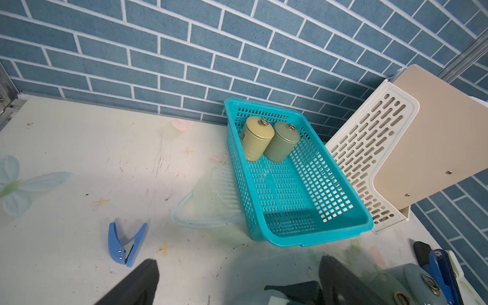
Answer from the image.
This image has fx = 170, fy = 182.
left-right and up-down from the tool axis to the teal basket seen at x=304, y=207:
right: 6.7in, down: 8.2in
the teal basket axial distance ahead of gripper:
11.2in
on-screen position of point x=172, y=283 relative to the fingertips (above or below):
below
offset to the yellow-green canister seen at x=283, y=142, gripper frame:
right: 4.8in, down: 2.9in, forward: 14.5in
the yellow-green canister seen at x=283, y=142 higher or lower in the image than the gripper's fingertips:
higher
